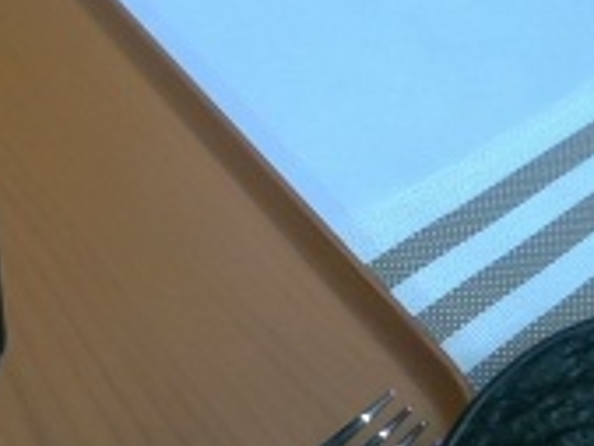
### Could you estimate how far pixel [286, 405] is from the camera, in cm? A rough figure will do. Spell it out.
Twenty-two centimetres

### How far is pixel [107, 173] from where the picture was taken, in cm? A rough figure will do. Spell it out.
Twenty-six centimetres

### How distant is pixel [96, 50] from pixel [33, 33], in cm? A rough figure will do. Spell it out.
Three centimetres

